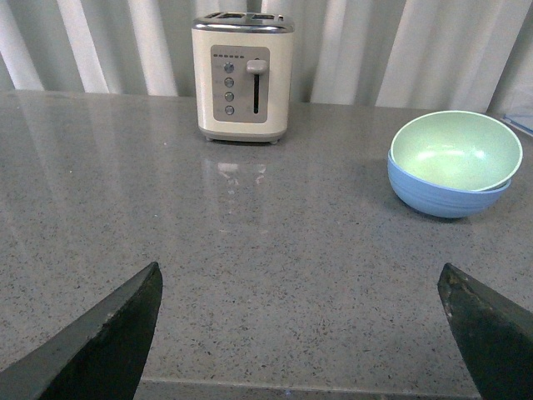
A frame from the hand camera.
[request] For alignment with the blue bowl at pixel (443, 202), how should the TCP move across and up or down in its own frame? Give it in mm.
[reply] Right: 177mm, down: 101mm.
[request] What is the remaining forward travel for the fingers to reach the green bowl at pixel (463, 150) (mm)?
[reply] 319mm.
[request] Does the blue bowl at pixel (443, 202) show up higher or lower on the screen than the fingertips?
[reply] Higher.
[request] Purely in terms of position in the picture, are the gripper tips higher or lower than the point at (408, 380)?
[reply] Higher.
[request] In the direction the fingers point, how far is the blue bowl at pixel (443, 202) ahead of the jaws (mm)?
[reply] 224mm.
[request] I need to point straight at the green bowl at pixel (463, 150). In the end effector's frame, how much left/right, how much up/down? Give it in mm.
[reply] Right: 242mm, down: 80mm.
